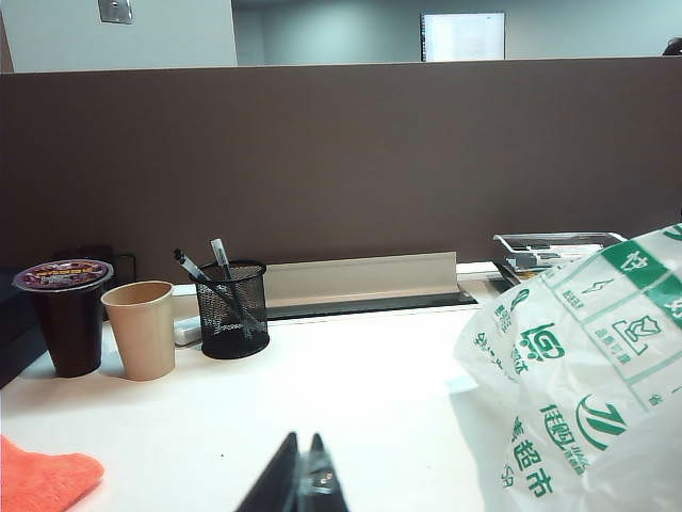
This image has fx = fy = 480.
### Pixel (319, 121) is how far from the camera, in cm? Just the number.
72.6

### How far away from the viewer does the brown cubicle partition at (341, 160) sit, in cm? Just the number.
74.7

### From where this photo was taken, how far away is pixel (570, 447), in cm? Just the number.
27.7

### Estimate depth: pixel (127, 426). In cm, please. Just the number.
45.6

### Is pixel (320, 367) or is pixel (319, 33) the farther one from the camera?
pixel (319, 33)

### Pixel (127, 426) to the brown cubicle partition at (341, 160), how far, in cm? Just the number.
46.7

### Report the depth value at pixel (303, 414). In cm, please. Just the number.
46.3

### Work out how far pixel (467, 70) is from the camera's viewpoint. In cm, please. Just the number.
73.4

